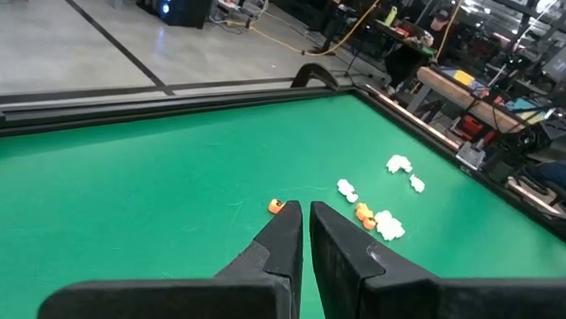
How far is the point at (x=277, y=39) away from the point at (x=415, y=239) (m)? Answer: Looks like 3.813 m.
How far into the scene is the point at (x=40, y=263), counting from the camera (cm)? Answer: About 19.4 cm.
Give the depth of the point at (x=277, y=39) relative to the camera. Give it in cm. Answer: Approximately 385.6 cm.
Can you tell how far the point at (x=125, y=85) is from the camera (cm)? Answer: 173.8 cm, roughly.
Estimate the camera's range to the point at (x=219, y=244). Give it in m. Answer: The point at (x=219, y=244) sits about 0.264 m away.
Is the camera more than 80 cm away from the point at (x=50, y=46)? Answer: yes
